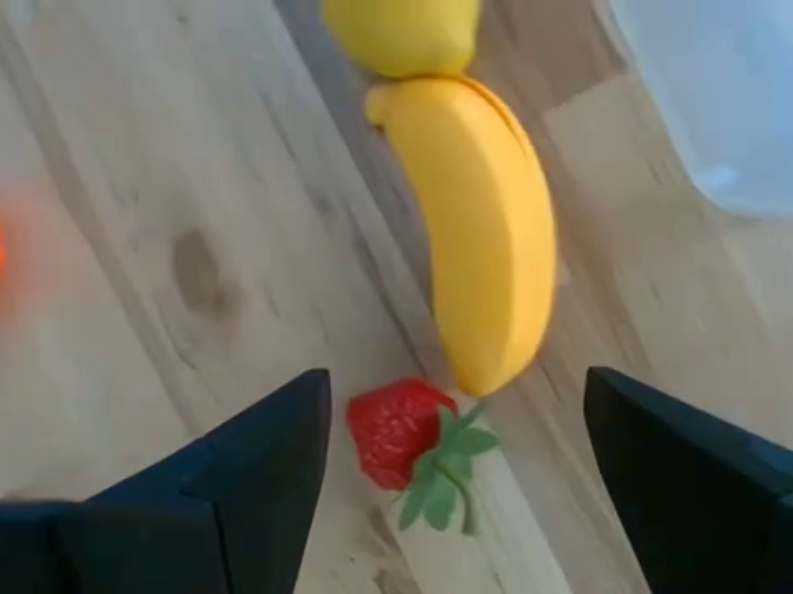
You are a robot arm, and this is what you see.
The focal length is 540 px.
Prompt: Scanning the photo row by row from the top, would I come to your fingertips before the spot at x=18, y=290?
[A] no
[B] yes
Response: A

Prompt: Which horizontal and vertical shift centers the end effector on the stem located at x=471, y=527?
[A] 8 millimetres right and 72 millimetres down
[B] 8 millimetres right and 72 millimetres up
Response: A

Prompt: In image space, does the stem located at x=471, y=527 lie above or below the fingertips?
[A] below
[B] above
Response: A

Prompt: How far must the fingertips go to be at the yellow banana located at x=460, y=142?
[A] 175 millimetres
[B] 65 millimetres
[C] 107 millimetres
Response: B

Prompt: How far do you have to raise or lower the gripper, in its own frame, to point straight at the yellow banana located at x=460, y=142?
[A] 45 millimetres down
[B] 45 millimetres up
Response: B

